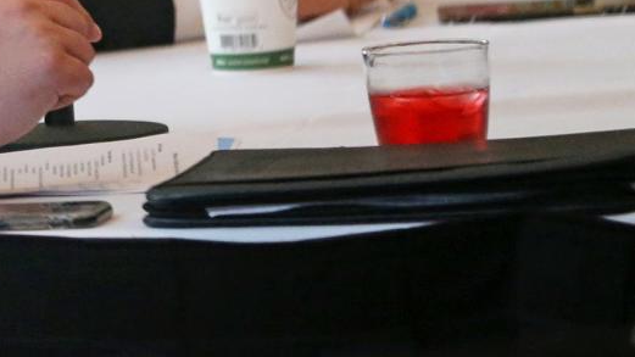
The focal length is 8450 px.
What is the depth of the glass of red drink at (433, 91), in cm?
543.4
